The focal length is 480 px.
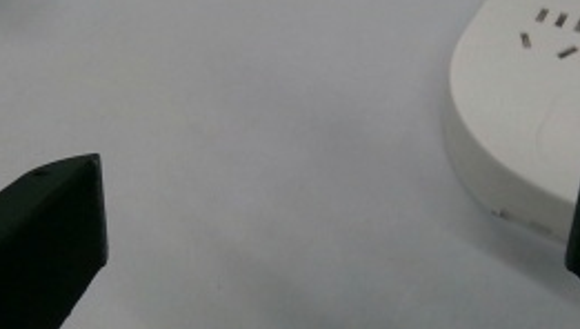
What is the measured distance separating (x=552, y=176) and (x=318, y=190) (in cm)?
7.8

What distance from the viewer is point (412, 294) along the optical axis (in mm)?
154

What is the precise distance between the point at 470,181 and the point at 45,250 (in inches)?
5.28

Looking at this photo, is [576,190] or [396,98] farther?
[396,98]

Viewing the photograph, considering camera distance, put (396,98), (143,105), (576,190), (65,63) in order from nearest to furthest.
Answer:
1. (576,190)
2. (396,98)
3. (143,105)
4. (65,63)

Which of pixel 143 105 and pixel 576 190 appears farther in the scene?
pixel 143 105

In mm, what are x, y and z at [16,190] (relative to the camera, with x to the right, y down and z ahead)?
(-44, 4, 77)

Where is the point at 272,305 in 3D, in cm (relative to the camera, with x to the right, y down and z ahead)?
(-0.6, 4.6, 16.1)

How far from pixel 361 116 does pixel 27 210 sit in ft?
0.470

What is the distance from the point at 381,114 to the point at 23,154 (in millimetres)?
164

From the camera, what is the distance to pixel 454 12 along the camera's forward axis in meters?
0.215

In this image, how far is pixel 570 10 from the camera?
16.6cm

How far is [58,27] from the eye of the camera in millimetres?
274

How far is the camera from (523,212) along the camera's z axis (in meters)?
0.152

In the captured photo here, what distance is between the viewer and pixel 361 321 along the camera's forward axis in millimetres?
153

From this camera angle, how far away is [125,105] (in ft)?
0.743

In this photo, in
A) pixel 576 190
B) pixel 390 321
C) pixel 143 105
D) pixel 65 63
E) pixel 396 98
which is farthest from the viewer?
pixel 65 63

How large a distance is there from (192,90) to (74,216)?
0.491 ft

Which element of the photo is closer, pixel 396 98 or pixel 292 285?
pixel 292 285

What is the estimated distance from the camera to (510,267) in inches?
5.96

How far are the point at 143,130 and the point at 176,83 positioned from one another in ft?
0.094

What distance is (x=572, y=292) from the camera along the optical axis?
0.474ft

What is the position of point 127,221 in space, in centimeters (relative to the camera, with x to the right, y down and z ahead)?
(-6.4, 2.2, 19.0)
